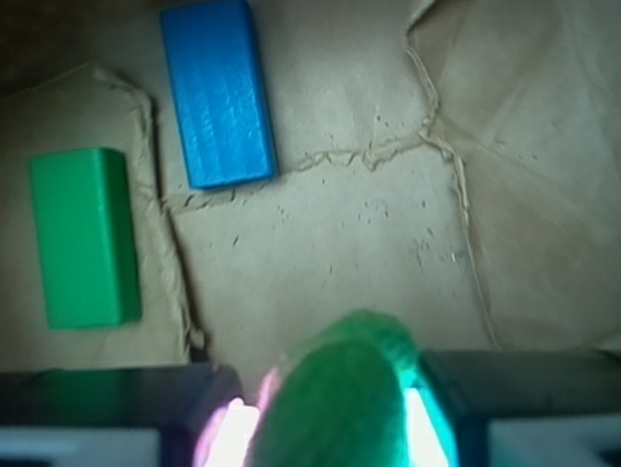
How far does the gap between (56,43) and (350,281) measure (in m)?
0.140

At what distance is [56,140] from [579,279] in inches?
7.67

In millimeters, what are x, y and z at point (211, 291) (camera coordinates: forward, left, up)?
(184, 36, -21)

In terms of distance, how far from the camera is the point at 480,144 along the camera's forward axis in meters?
0.172

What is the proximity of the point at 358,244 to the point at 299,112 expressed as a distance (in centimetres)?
5.2

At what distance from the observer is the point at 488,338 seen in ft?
0.574

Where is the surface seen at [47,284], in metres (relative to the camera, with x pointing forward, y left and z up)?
(0.172, 0.092, -0.018)

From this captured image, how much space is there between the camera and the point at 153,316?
182 millimetres

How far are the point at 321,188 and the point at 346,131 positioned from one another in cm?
2.2

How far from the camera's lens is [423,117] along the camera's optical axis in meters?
0.175

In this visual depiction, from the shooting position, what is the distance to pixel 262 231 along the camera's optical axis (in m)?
0.182

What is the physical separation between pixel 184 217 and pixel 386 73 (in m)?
0.089

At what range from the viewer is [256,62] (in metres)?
0.167

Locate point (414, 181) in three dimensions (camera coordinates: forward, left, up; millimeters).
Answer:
(177, -37, 18)

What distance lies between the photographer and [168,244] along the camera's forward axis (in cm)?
18.0

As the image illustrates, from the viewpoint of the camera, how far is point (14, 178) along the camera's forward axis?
0.186 metres

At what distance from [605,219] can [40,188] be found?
0.643 ft

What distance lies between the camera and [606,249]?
16.9 centimetres
